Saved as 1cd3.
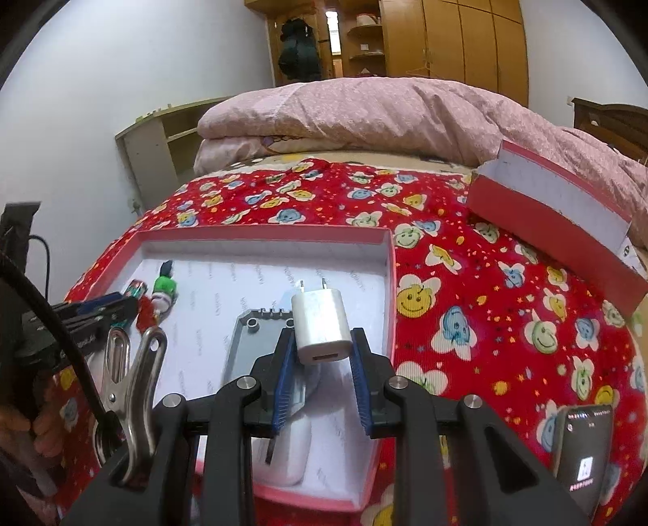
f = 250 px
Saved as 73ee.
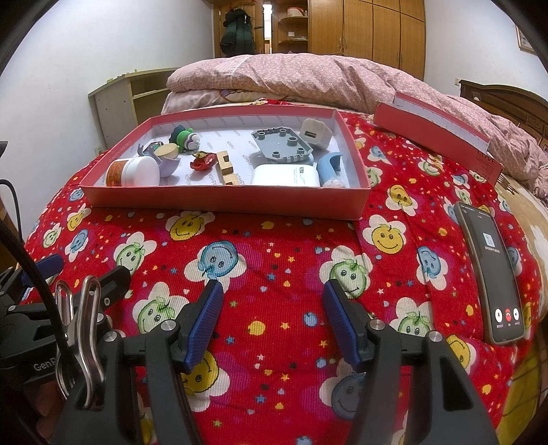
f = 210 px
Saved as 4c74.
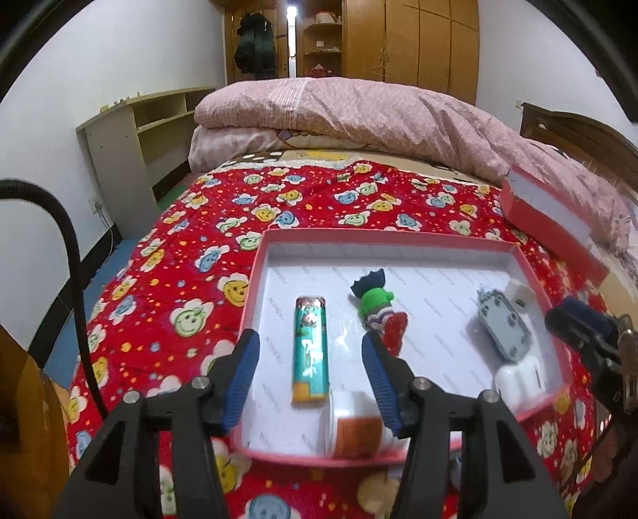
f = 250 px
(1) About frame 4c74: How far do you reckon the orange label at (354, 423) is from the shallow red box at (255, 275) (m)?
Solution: Approximately 0.123 m.
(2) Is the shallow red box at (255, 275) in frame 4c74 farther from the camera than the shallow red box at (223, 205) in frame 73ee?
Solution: Yes.
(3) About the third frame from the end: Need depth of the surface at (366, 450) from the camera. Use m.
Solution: Approximately 0.105 m.
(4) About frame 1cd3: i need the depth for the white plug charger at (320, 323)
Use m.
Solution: Approximately 0.108 m.
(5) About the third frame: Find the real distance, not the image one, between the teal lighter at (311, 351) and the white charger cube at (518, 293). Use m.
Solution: Approximately 0.196 m.
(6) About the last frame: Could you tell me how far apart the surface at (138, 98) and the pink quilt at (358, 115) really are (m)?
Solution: Approximately 0.972 m.
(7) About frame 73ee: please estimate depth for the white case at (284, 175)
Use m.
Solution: Approximately 0.157 m.
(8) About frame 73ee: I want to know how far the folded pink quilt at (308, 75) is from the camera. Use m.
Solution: Approximately 0.571 m.
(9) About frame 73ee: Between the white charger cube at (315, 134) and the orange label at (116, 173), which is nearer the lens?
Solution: The orange label.
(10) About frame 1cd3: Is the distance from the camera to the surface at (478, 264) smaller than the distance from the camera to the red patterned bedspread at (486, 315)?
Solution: No.
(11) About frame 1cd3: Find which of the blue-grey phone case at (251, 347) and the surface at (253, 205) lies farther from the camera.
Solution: The surface at (253, 205).
